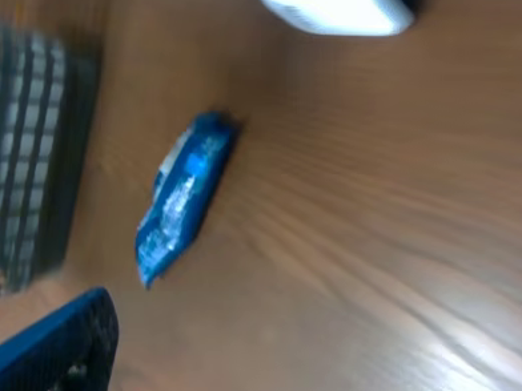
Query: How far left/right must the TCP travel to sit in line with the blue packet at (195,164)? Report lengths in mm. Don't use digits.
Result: left one hundred millimetres
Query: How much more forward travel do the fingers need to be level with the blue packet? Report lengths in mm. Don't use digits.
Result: two hundred fifty-nine millimetres
